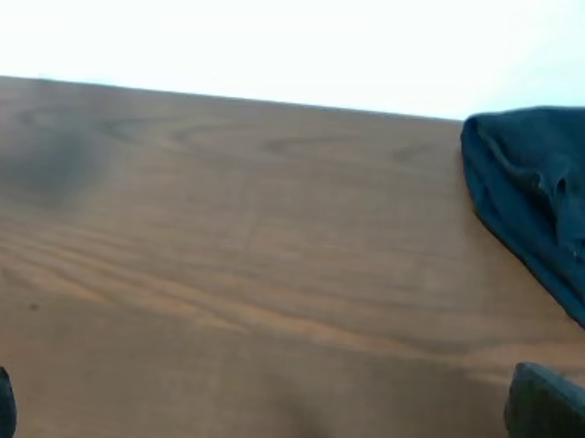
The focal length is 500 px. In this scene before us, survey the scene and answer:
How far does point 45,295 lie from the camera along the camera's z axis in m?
0.358

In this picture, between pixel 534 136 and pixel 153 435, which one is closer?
pixel 153 435

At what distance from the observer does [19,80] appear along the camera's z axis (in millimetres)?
661

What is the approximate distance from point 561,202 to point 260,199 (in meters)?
0.237

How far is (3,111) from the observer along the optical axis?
589mm

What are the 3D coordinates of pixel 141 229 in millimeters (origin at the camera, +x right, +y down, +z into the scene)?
(-130, 9, 421)

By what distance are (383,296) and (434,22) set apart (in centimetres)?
31.2

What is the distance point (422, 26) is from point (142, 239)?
35.8 cm

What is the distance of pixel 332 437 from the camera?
282mm

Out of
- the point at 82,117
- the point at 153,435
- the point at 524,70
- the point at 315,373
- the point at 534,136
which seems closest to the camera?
the point at 153,435

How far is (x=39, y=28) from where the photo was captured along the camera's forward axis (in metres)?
0.622

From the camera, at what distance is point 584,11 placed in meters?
0.492

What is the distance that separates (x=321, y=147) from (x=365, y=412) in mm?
306

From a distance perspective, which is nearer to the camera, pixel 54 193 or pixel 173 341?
pixel 173 341

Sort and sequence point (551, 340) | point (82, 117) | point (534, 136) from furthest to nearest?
point (82, 117), point (534, 136), point (551, 340)

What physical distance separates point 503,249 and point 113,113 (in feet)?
1.475

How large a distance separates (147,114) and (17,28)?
22.9 cm

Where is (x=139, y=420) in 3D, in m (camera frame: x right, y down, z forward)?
(-0.089, 0.118, 0.285)

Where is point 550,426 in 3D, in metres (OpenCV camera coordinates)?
(0.042, 0.034, 0.083)

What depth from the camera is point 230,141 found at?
0.541 m

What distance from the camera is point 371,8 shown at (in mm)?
528

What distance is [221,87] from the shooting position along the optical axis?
2.033 feet

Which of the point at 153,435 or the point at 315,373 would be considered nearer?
the point at 153,435
